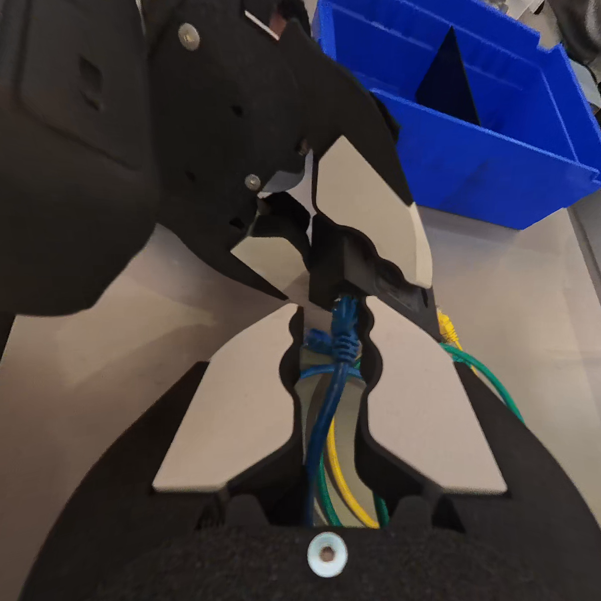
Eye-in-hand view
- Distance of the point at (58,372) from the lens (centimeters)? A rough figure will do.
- About 21 cm.
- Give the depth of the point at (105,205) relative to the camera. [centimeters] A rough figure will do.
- About 5 cm.
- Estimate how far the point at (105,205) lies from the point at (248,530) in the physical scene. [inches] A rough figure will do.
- About 2 in.
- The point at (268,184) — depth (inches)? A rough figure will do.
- About 6 in.
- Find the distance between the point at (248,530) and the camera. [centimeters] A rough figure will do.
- About 5 cm.
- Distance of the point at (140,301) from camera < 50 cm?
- Yes.
